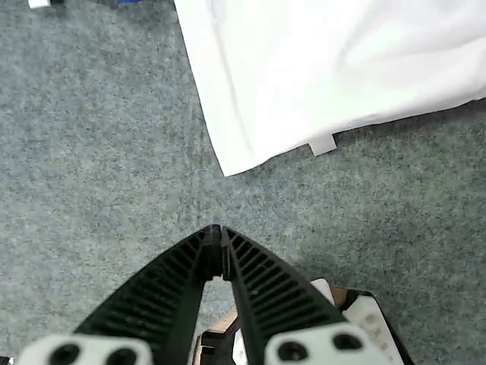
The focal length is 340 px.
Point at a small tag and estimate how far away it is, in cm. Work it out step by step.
Location: (323, 145)
Endpoints: (311, 148), (333, 139)
Apparent span = √((333 - 311)² + (148 - 139)²) = 24 px
Actual span ≈ 1.4 cm
Depth = focal length × actual span / apparent span = 340 × 1.4 / 24 = 19.8 cm
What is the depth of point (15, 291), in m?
0.258
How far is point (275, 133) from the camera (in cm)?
20.8
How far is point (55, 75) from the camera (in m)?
0.216
